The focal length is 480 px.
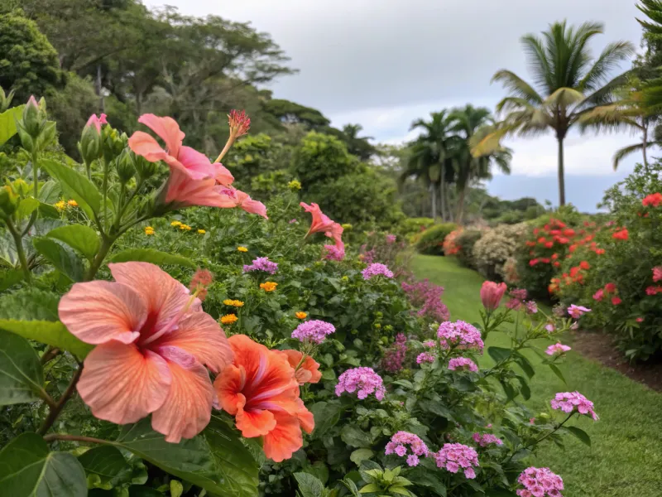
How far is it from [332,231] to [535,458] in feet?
8.58

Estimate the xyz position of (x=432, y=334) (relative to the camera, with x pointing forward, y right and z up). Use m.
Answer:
(3.40, 0.72, -0.61)

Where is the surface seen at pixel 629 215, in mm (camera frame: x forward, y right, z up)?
(6176, 3838, 420)

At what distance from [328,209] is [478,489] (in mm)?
7838

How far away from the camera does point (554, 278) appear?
29.5 feet

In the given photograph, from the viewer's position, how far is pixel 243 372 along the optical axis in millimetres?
716

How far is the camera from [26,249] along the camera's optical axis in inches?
33.5

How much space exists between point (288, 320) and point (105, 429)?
1.43m

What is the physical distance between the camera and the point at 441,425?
222 centimetres

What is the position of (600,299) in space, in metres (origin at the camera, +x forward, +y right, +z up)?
(6.34, 3.56, -0.67)

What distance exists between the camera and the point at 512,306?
235 cm

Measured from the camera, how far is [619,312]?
6020 mm

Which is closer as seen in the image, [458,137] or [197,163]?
[197,163]

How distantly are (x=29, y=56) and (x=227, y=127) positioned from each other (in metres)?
11.2

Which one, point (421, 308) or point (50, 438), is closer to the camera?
point (50, 438)

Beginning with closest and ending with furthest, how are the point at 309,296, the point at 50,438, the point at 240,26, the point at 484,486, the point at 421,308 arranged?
1. the point at 50,438
2. the point at 484,486
3. the point at 309,296
4. the point at 421,308
5. the point at 240,26

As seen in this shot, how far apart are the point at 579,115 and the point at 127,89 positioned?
78.5 ft

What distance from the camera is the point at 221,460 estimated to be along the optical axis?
2.26 feet

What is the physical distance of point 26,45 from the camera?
546 inches

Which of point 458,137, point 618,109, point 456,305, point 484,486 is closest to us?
point 484,486

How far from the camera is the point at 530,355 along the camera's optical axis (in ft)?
21.2

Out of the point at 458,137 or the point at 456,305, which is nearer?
the point at 456,305

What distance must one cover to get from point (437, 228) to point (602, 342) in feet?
41.4
